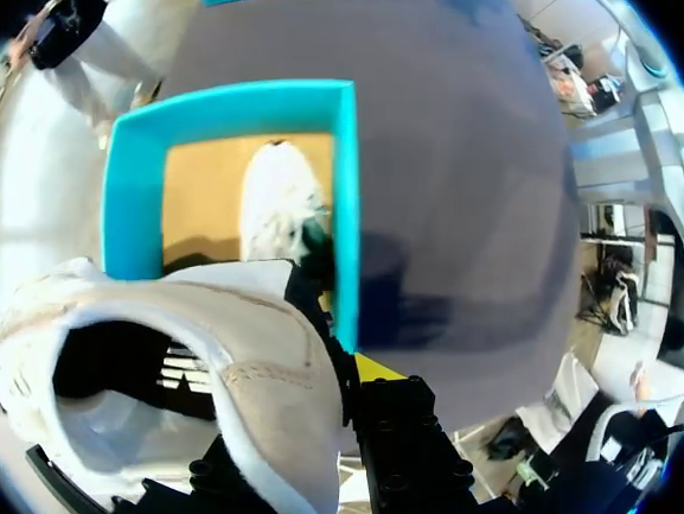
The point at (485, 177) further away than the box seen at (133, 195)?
Yes.
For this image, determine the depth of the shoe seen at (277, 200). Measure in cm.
Approx. 26.8 centimetres.
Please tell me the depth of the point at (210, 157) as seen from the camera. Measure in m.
Approx. 0.326 metres.
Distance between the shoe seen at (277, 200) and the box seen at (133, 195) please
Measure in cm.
Approx. 21.1 centimetres.
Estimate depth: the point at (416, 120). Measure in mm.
Approx. 368 millimetres.
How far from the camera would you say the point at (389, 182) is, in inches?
Approx. 14.6 inches.
